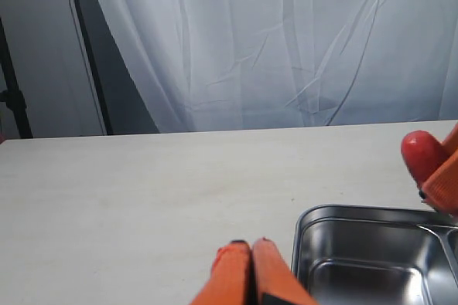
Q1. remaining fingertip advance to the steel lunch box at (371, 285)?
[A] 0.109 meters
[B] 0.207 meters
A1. [B] 0.207 meters

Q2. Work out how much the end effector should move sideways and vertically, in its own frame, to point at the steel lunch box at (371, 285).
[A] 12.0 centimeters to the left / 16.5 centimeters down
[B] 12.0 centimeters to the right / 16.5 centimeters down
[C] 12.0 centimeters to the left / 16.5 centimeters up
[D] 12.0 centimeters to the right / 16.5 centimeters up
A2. [B] 12.0 centimeters to the right / 16.5 centimeters down

